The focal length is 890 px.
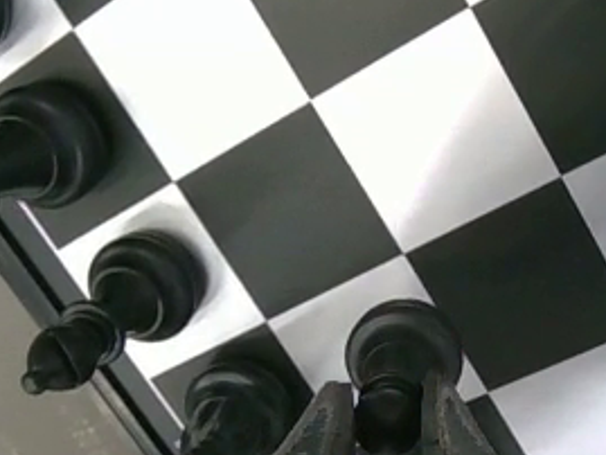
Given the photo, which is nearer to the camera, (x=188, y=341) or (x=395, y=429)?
(x=395, y=429)

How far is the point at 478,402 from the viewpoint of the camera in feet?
0.605

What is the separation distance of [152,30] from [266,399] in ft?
0.260

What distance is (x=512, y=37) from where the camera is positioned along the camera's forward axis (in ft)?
0.516

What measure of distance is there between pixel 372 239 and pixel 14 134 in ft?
0.235

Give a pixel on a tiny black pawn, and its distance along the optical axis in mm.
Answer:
[397,345], 150 mm

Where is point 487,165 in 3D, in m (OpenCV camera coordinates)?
(0.035, -0.012, 0.167)

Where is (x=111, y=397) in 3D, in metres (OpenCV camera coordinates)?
(-0.044, 0.040, 0.213)

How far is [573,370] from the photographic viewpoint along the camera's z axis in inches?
6.91

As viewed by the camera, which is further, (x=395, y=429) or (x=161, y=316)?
(x=161, y=316)

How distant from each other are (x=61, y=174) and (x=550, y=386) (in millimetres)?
108

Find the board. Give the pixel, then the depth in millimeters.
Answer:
(435, 161), 169 millimeters

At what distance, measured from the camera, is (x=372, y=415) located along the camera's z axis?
0.134 metres

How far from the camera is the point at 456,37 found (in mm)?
160

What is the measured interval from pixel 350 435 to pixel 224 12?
0.297 feet

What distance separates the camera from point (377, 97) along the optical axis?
0.554 ft

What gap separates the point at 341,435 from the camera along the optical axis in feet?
0.376

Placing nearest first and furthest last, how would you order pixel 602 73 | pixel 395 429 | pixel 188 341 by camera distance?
pixel 395 429
pixel 602 73
pixel 188 341

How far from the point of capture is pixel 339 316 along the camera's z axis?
0.187 metres
